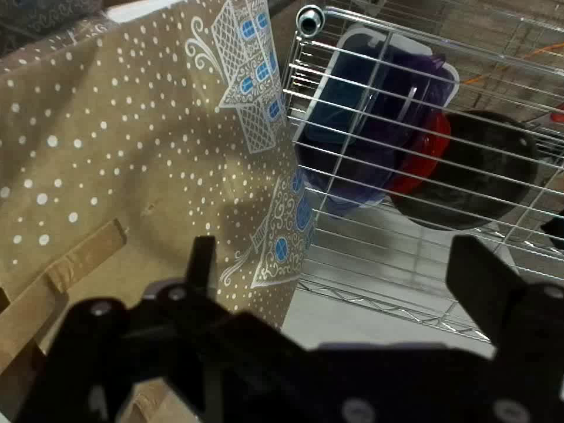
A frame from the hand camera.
Comparing how far the spot at column 373, row 177 and the paper bag near column 123, row 153 are from the camera, the nearer is the paper bag near column 123, row 153.
The camera is separated from the spot at column 510, row 353 by 8.8 centimeters.
The spot at column 279, row 240 is at a depth of 42.2 centimeters.
The segment joining the spot at column 258, row 371 and the spot at column 279, row 240 has a length of 34.1 centimeters.
In this image, the spot at column 191, row 105 is behind the spot at column 18, row 242 by roughly 10.7 centimeters.
From the viewpoint of this photo, the spot at column 238, row 134 is 34.8 centimeters away.
Relative to the camera, the spot at column 258, row 371 sits at a depth of 8.1 centimeters.
